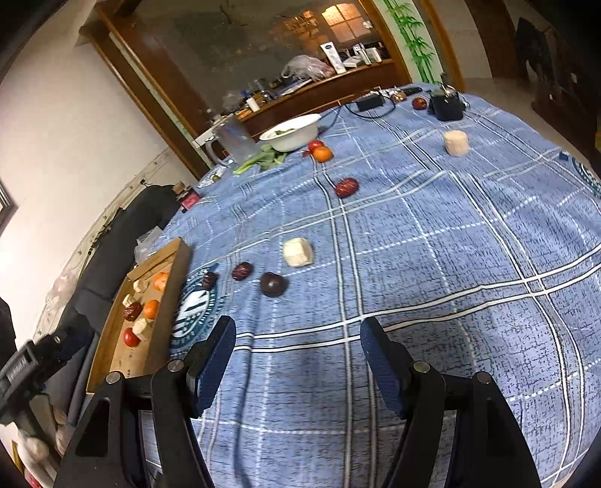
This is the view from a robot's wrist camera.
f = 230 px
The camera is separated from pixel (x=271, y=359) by 7.2 inches.
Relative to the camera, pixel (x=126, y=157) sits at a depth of 47.6 inches.
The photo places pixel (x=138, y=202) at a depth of 46.0 inches.
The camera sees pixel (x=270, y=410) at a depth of 5.9 inches.
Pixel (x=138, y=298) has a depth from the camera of 15.7 inches.
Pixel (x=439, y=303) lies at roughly 5.6 inches from the camera.
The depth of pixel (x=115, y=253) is 39.2 inches.
